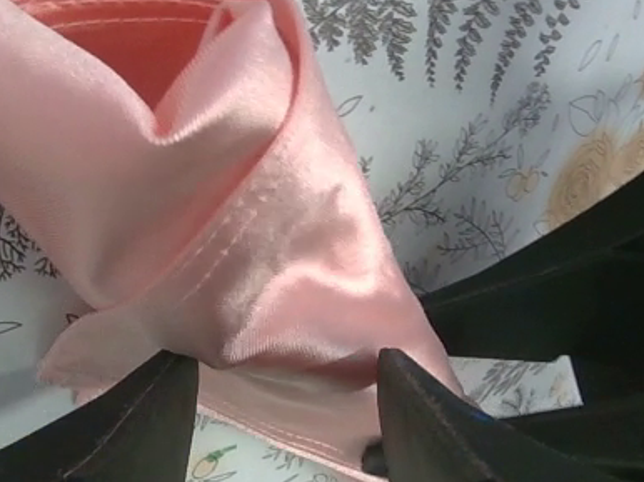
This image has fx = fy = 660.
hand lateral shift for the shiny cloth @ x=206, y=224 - 14 millimetres to the left.
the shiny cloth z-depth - 118 millimetres.
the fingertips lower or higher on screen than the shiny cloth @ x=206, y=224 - Lower.
